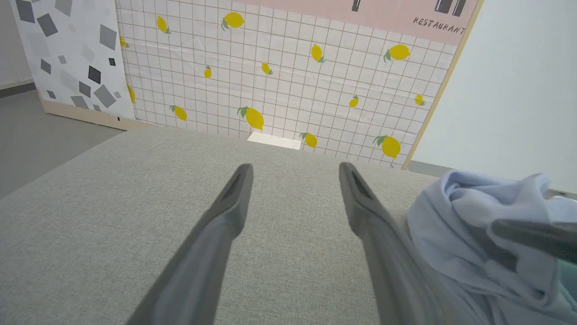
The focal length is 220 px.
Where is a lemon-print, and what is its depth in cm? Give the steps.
Location: (255, 120)
Edge pixels: (242, 107), (262, 126)
Span in the image = sqrt((262 - 242)^2 + (126 - 107)^2) = 28 px
Real span ≈ 11.7 cm
Distance = focal length * real span / span in the image = 220 * 11.7 / 28 = 91.9 cm
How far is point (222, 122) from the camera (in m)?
0.975
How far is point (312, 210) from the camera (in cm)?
28.2
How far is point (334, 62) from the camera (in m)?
0.804
